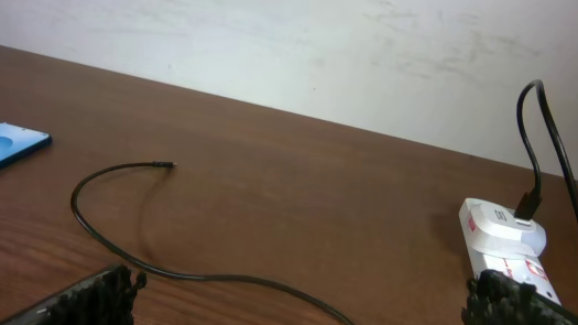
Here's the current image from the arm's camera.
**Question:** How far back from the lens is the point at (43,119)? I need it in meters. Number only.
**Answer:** 0.490

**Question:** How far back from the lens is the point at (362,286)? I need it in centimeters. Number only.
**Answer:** 32.1

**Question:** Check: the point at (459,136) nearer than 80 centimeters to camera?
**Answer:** Yes.

